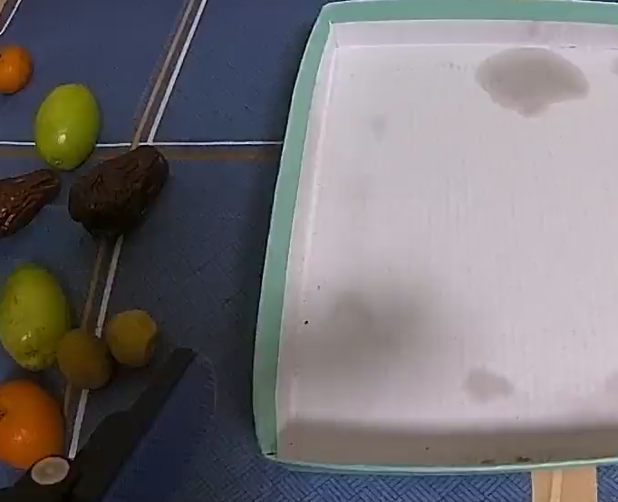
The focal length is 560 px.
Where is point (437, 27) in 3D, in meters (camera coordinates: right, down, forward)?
(0.067, -0.122, 0.281)

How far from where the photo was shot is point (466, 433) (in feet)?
0.65

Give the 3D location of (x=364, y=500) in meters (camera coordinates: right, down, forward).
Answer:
(0.017, 0.094, 0.194)

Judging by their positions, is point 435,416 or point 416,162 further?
point 416,162

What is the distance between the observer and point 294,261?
237 mm

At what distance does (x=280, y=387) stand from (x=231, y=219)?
8.7 centimetres

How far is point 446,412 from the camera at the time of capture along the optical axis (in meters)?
0.20

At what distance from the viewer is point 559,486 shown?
7.09 inches

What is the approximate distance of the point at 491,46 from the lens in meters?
0.28

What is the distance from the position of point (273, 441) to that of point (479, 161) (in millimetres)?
156

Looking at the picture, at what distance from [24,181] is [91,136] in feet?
0.15

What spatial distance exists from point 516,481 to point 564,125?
171mm

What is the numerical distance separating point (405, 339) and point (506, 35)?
7.04 inches

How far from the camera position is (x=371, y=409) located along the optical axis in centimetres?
20.9

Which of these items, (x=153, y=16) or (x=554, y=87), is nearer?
(x=554, y=87)

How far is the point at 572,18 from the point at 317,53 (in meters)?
0.14

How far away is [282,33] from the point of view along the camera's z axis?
1.044 ft

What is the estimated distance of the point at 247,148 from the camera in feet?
0.93

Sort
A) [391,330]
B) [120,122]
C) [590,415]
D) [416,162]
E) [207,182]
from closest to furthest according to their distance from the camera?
[590,415] → [391,330] → [416,162] → [207,182] → [120,122]

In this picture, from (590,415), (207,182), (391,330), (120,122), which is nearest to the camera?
(590,415)

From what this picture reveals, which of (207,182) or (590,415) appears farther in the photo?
(207,182)

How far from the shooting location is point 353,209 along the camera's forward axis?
0.25 metres

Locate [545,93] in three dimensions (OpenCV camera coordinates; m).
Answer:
(0.120, -0.081, 0.259)
